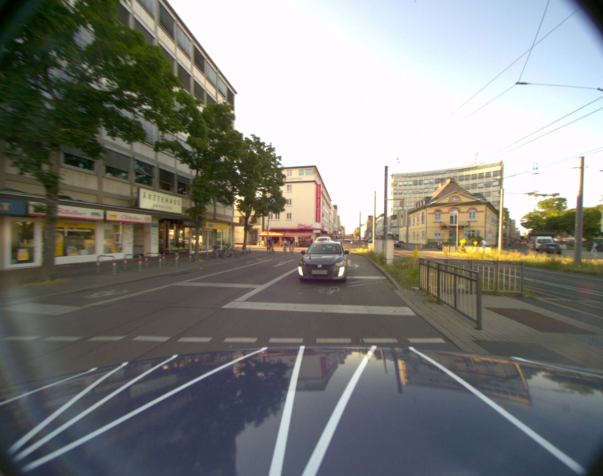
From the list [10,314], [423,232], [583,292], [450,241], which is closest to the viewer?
[10,314]

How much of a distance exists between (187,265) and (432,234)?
1841 inches

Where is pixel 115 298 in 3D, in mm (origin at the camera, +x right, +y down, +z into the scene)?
(-5590, 1735, 6309)

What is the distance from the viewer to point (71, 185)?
1098 cm

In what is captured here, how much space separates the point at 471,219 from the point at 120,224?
172 ft

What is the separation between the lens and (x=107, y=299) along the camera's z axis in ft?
20.3

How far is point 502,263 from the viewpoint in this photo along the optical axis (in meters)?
15.0

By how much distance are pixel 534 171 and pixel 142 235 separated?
2442 cm

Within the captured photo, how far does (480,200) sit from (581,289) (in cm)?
4169

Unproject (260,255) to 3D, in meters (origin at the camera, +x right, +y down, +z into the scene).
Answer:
(-4.30, 1.50, 21.61)

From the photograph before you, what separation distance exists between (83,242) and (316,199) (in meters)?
34.9

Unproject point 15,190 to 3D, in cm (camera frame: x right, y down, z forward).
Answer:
(-1245, -215, 918)

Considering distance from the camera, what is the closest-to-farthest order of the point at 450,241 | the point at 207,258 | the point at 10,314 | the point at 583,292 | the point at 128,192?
the point at 10,314 → the point at 583,292 → the point at 128,192 → the point at 207,258 → the point at 450,241

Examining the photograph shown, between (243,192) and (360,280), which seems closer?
(360,280)

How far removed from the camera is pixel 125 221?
12.1 meters

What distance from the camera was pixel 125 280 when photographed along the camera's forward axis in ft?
27.8

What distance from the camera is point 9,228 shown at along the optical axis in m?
9.05

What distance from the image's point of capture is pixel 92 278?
868 centimetres

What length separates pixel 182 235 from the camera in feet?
66.3

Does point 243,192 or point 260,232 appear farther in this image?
point 260,232

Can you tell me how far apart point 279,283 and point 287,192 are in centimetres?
3649

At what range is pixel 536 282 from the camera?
8.55 meters

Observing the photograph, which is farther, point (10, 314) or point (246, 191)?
point (246, 191)
